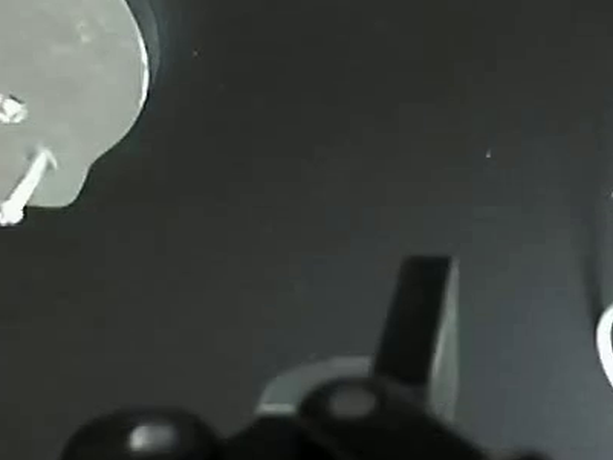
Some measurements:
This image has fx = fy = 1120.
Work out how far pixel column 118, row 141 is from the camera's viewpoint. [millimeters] 575 millimeters.
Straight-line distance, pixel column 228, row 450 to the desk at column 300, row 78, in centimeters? 42.2 centimeters.
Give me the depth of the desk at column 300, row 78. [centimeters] 53.0 centimeters.
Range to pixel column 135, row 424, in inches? 4.5 inches.
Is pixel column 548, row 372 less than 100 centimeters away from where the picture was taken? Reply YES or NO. YES.
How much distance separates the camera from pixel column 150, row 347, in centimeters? 67.4 centimeters.
